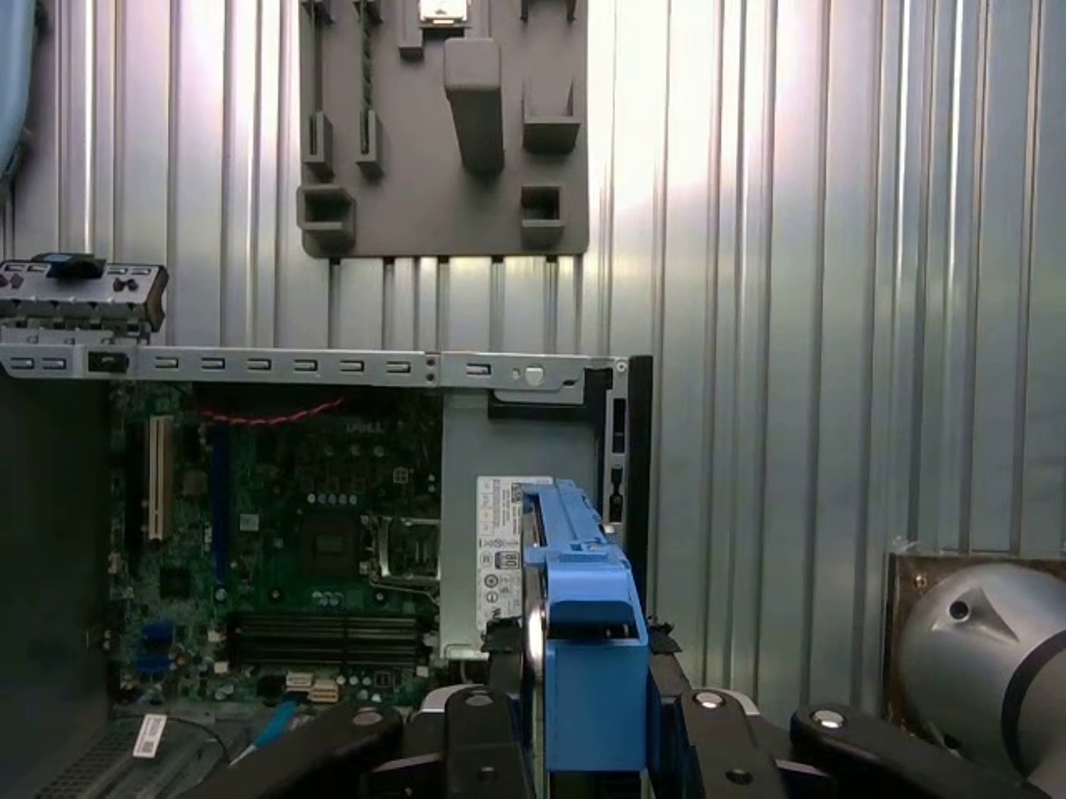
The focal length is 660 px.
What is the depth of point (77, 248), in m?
0.479
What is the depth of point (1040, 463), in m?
0.496
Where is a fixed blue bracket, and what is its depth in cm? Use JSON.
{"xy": [597, 656], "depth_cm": 13.0}
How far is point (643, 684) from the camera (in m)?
0.130
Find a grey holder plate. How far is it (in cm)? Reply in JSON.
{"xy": [390, 190], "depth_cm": 47.5}
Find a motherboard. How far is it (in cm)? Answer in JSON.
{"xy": [272, 558], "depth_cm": 46.8}
